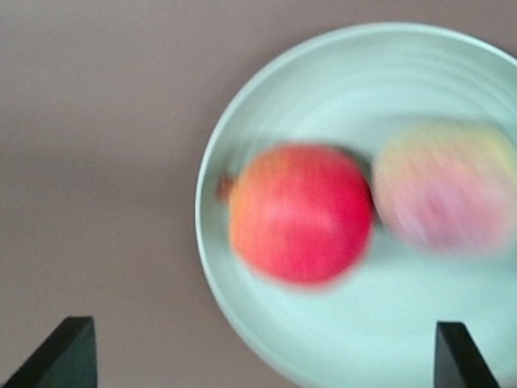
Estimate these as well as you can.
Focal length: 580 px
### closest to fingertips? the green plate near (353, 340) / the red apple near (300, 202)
The red apple

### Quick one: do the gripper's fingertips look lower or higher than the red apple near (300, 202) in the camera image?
Lower

